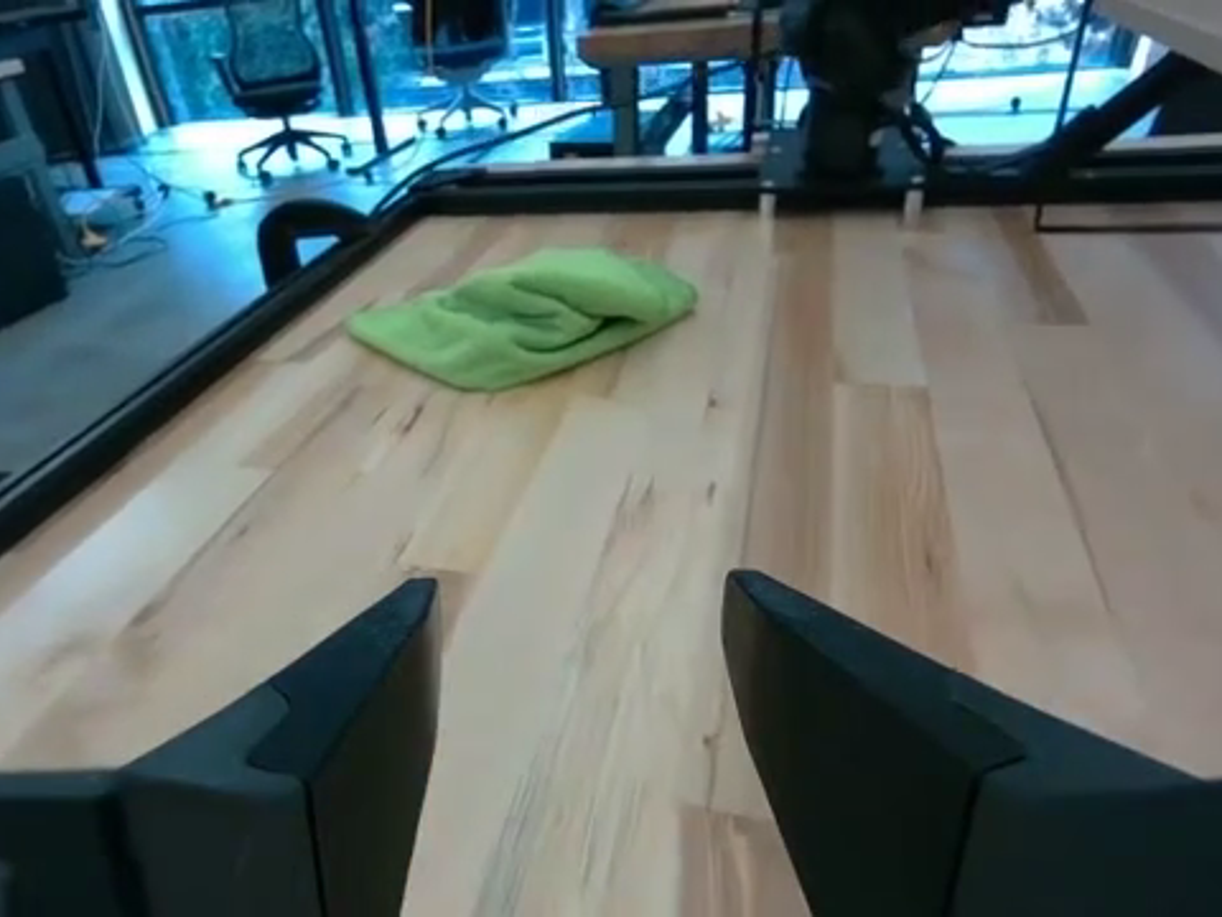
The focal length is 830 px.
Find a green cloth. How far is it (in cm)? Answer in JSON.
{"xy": [540, 314], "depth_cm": 45.5}
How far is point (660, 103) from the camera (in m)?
2.410
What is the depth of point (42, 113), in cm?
406.9
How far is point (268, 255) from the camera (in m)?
0.692
